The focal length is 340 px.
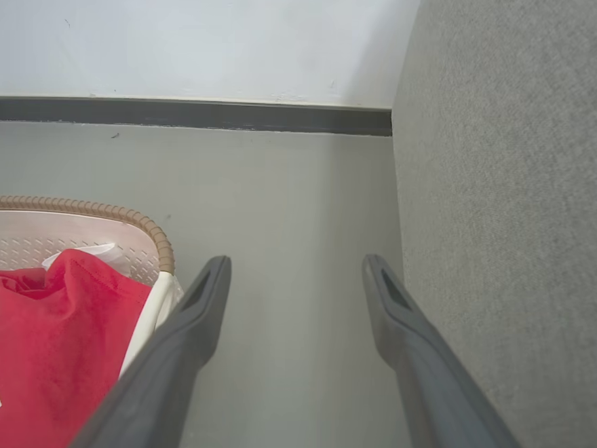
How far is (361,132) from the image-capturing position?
1.770 feet

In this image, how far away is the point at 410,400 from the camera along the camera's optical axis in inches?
2.68

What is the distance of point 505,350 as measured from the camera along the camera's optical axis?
0.120 meters

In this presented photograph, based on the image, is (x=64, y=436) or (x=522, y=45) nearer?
(x=522, y=45)

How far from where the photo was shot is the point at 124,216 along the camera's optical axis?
0.951 feet

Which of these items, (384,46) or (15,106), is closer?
(384,46)

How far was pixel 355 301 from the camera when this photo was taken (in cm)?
39.0

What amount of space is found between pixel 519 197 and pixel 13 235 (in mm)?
423

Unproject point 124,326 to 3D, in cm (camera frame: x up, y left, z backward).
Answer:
(-8.4, 14.2, -26.8)

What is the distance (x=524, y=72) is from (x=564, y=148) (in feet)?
0.164

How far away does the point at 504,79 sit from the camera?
6.21 inches

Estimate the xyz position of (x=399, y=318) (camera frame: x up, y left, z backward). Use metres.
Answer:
(-0.023, -0.025, -0.080)

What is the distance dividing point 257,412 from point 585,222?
0.327m

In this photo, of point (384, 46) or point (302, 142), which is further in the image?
point (302, 142)

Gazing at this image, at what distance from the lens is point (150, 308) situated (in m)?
0.225

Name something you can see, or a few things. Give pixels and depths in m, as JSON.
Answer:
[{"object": "seat", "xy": [586, 224], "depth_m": 0.097}, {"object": "dark baseboard", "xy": [180, 113], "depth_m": 0.566}]

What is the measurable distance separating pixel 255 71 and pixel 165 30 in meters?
0.126

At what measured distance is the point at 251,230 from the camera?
457 millimetres
